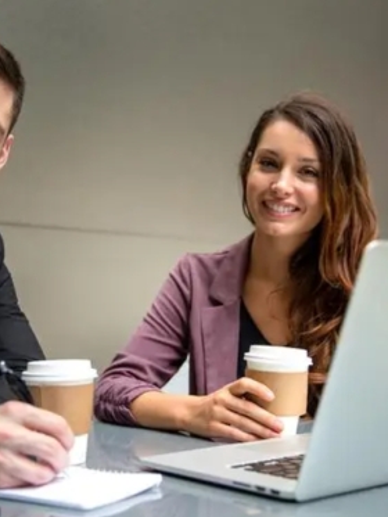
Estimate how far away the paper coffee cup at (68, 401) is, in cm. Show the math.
Edges: (71, 358), (71, 464)
Real span ≈ 12.5 cm
Apparent span = 464 − 358 = 106 px
Focal length ≈ 920 px
Depth = focal length × real span / apparent span = 920 × 12.5 / 106 = 108.5 cm
